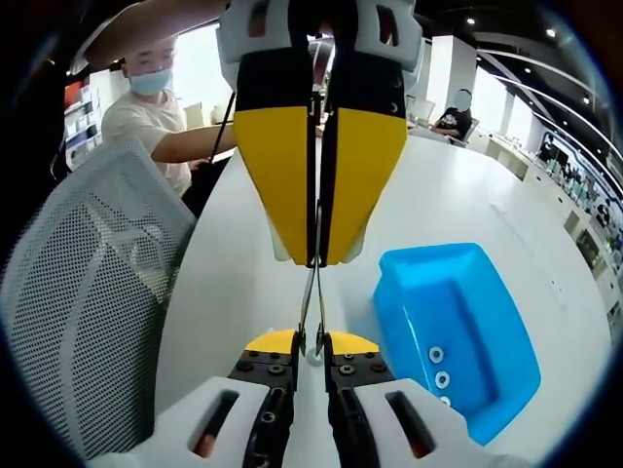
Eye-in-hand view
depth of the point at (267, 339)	3.4 inches
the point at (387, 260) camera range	5.7 inches
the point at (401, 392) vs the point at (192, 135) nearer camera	The point at (401, 392)
